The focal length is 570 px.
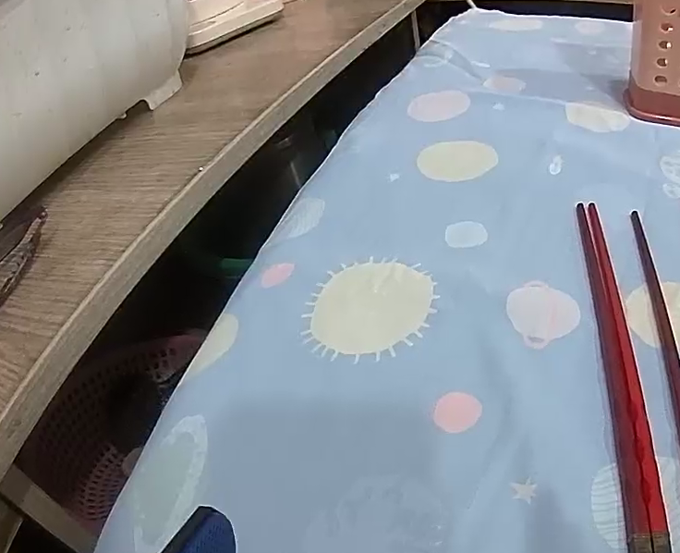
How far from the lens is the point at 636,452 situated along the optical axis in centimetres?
18.7

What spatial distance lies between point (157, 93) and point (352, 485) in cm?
39.6

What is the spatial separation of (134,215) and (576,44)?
17.31 inches

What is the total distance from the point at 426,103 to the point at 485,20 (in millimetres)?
246

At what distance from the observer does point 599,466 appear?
0.189 metres

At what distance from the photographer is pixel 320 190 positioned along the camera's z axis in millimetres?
382

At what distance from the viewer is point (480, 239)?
0.303 m

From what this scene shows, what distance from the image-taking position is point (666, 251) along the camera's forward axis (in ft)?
0.870

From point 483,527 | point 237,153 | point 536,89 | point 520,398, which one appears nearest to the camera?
point 483,527

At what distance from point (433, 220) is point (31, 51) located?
29.4 cm

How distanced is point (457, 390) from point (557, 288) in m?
0.077

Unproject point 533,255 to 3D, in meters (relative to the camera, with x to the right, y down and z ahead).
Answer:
(0.100, -0.012, 0.284)

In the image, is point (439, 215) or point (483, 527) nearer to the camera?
point (483, 527)

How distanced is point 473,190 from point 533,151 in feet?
0.194

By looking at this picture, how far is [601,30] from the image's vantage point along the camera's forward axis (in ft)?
1.766

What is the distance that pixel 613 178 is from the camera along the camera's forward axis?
0.321 m

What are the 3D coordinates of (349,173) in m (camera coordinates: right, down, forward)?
(0.005, -0.070, 0.386)

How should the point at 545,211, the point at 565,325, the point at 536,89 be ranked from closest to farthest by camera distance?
the point at 565,325
the point at 545,211
the point at 536,89

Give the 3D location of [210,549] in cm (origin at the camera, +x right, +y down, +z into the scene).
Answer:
(-2.8, 5.2, 10.1)

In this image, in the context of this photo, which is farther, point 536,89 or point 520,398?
point 536,89

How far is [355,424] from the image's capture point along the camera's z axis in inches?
9.14

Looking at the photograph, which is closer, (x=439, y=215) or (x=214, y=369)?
(x=214, y=369)

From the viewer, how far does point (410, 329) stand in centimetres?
26.4
